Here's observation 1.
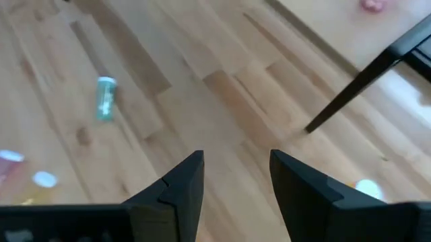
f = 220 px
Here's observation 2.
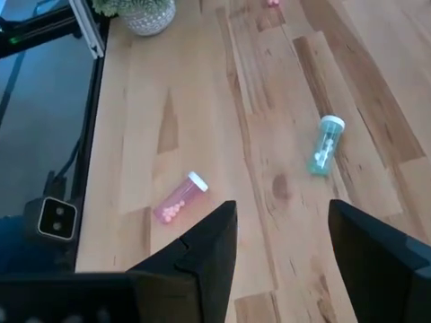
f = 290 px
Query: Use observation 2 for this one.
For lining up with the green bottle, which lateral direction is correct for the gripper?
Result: Right
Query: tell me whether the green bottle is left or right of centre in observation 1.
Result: Left
